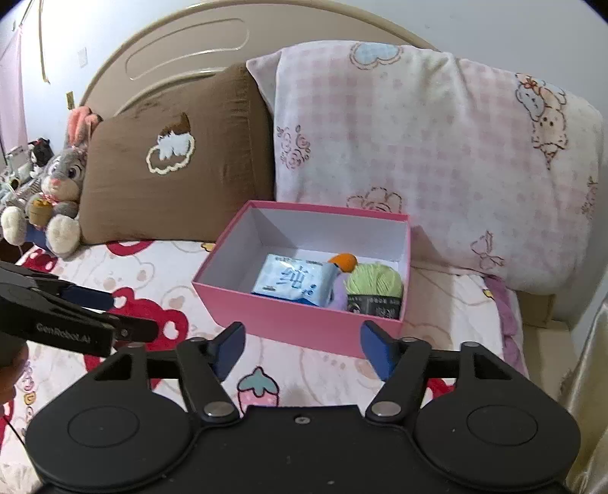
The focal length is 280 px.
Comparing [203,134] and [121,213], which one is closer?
[203,134]

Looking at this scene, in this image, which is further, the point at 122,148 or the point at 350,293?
the point at 122,148

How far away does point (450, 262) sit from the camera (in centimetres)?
44.6

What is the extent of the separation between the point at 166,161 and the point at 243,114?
196 mm

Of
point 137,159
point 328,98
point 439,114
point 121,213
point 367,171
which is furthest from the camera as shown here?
point 121,213

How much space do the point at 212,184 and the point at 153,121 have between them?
0.24 metres

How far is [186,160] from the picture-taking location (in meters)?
0.49

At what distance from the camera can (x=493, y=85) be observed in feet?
0.90

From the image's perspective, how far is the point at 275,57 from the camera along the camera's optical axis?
38.8cm

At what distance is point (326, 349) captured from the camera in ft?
1.25

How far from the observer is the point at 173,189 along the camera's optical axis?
0.53 metres

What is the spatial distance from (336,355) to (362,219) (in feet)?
0.72

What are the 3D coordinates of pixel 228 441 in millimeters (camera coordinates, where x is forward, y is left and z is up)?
(47, 15, -36)

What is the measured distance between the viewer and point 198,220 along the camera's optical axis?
1.806 ft

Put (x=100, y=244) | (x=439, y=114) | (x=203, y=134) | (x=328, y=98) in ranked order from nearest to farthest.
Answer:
(x=439, y=114) → (x=328, y=98) → (x=203, y=134) → (x=100, y=244)

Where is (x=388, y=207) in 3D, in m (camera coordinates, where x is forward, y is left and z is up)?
(0.443, -0.143, 0.091)

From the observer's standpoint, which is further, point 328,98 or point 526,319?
point 526,319

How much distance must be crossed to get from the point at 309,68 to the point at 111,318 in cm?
41.5

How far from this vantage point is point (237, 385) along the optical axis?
363mm

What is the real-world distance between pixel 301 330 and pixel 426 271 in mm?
252

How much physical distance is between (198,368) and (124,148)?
0.70 metres

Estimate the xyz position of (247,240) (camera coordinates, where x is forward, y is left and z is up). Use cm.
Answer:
(50.9, 9.8, 4.0)

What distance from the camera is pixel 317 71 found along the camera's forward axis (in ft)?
1.17
